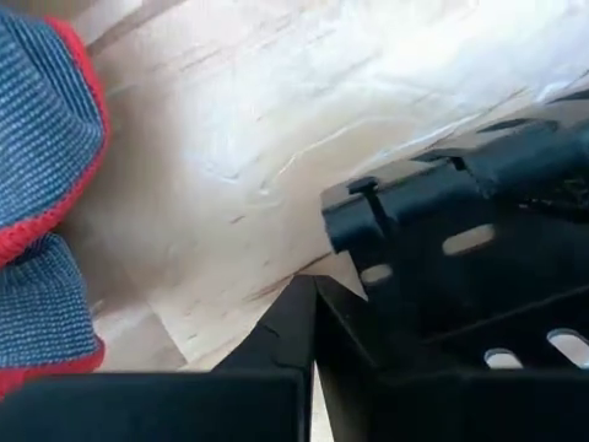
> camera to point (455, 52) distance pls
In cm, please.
9 cm, roughly.
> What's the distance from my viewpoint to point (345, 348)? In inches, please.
Close to 3 in.
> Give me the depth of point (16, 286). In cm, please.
8 cm.
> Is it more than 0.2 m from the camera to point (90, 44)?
no
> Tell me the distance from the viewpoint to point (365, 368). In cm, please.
6 cm from the camera.
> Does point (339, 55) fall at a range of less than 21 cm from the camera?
yes
